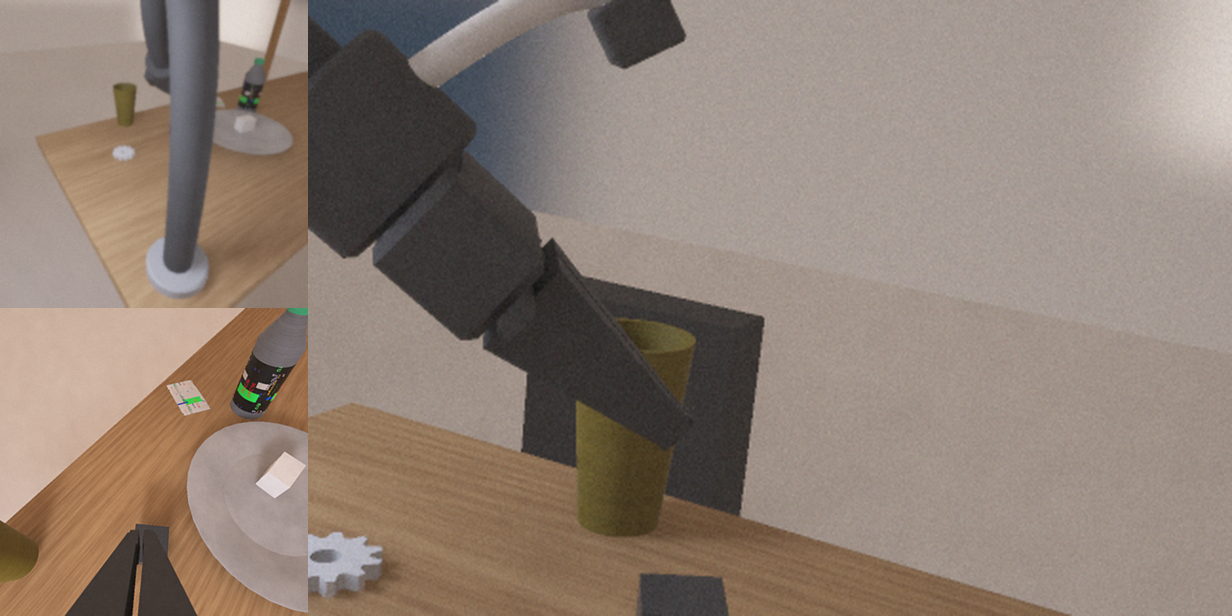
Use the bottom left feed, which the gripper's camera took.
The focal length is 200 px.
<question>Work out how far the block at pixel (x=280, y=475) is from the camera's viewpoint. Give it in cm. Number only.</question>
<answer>24.9</answer>
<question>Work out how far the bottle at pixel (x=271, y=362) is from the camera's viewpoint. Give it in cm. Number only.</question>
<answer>26.5</answer>
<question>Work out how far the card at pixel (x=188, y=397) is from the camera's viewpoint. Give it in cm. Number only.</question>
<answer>37.8</answer>
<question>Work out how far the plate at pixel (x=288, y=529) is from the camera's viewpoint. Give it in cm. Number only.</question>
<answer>24.9</answer>
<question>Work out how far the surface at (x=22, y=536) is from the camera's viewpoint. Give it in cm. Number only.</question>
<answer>21.3</answer>
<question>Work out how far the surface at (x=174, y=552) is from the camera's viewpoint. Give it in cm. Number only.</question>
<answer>23.9</answer>
